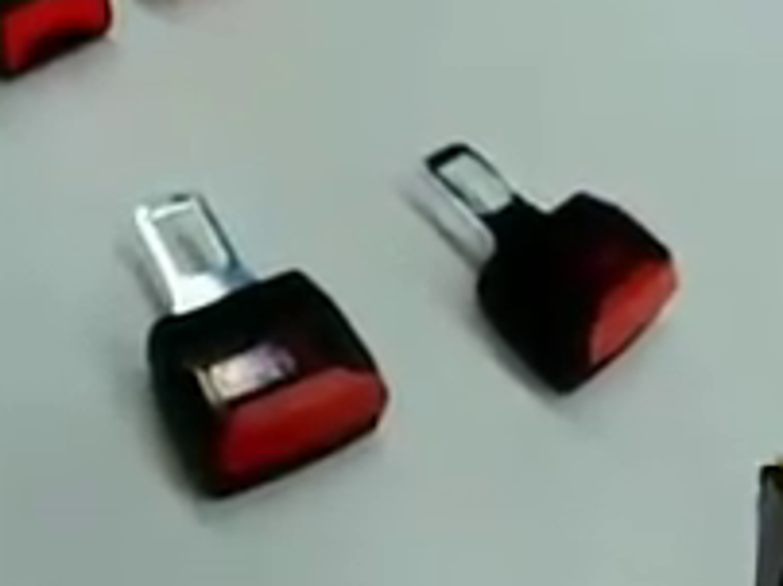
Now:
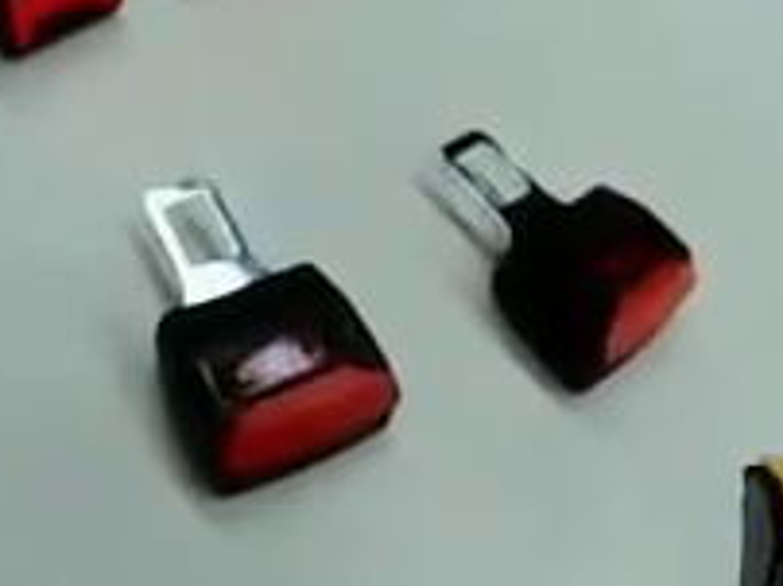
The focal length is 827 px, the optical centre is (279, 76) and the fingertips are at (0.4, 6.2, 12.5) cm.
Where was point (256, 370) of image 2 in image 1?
[246, 373]
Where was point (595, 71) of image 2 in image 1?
[574, 85]
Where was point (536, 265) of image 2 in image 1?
[520, 272]
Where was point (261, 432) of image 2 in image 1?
[253, 434]
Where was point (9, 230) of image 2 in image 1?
[3, 245]
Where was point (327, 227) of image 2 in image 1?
[315, 237]
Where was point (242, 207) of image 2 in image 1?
[231, 219]
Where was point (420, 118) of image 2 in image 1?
[401, 131]
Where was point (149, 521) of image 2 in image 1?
[143, 526]
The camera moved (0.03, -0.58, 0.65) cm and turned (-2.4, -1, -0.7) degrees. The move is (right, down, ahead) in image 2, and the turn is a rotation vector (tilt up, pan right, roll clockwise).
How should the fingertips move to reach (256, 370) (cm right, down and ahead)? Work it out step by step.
Same point in image 1: (246, 373)
Lens distortion: small
Without the rotation = (246, 373) rotated by (2.4, 1, 0.7) degrees = (257, 334)
Parallax in y = 334 - 370 = -36 px
Pixels from centre = 334 - 76 = 258 px
Depth = (focal length * move down - pixels from centre * move ahead) / parallax = (827 * (-0.58) - 258 * 0.65) / (-36) = (-479.66 - 167.7) / (-36) = -647.36 / (-36) = 18.0 cm
Right of the camera: about -0.5 cm
Down from the camera: about 6.7 cm
From the fingertips = (right, down, depth) - fingertips = (-0.5, 6.7, 18.0) - (0.4, 6.2, 12.5) = (-0.9, 0.5, 5.5) cm
Between the fingers? no
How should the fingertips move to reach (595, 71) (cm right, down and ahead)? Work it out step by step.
Same point in image 1: (574, 85)
Lens distortion: too large to triangulate
Estimated depth: about 31.9 cm
Right of the camera: about 12.8 cm
Down from the camera: about -0.2 cm
From the fingertips = (right, down, depth) - fingertips = (12.8, -0.2, 31.9) - (0.4, 6.2, 12.5) = (12.4, -6.4, 19.4) cm
Between the fingers? no
